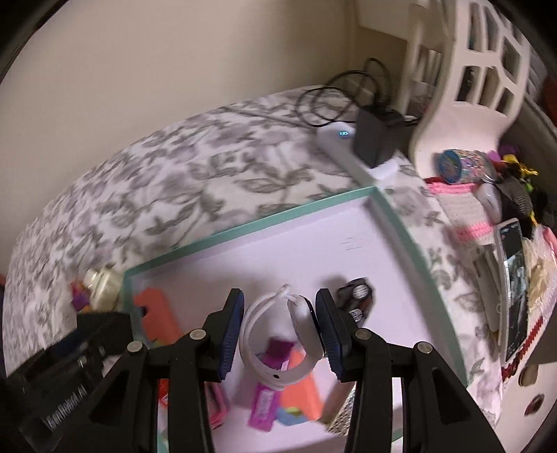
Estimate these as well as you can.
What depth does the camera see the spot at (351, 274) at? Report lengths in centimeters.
19.1 cm
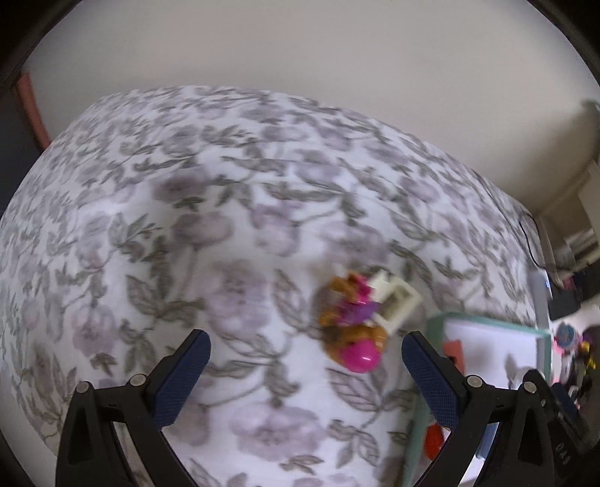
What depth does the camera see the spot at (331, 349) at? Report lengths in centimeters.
18.0 cm
